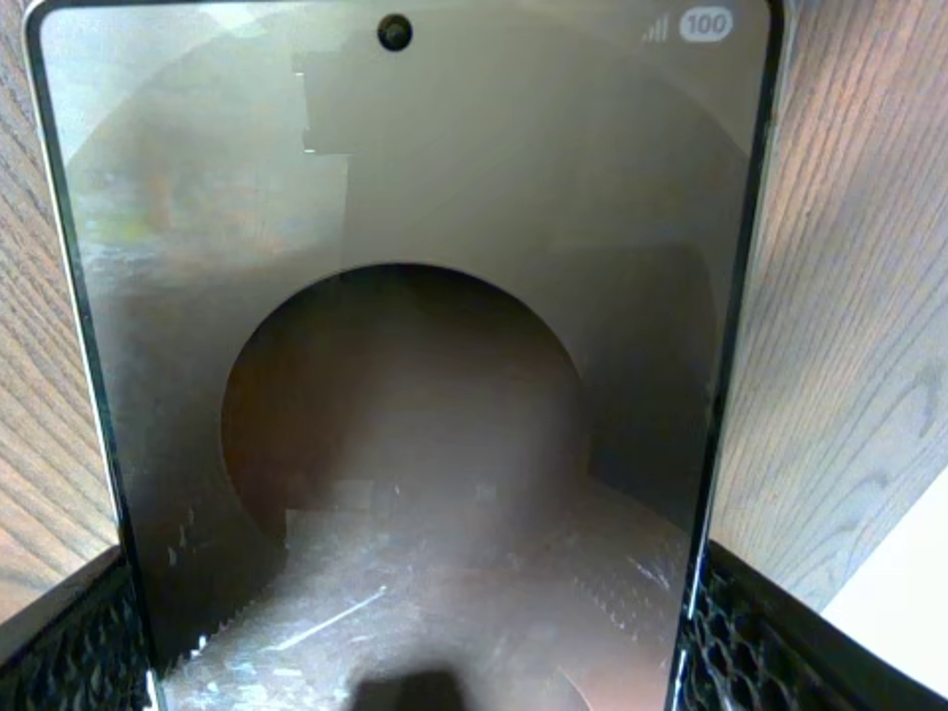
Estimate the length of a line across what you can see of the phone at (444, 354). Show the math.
Actual span ≈ 7.9 cm
Edges: (85, 354), (729, 354)
Span in pixels = 729 − 85 = 644 px
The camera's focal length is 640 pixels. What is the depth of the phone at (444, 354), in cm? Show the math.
Depth = focal length × actual span ÷ span in pixels = 640 × 7.9 ÷ 644 = 7.9 cm
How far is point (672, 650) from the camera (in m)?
0.09
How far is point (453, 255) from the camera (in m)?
0.07
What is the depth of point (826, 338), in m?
0.29
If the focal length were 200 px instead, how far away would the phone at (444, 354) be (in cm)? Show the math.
Depth = focal length × actual span ÷ span in pixels = 200 × 7.9 ÷ 644 = 2.5 cm
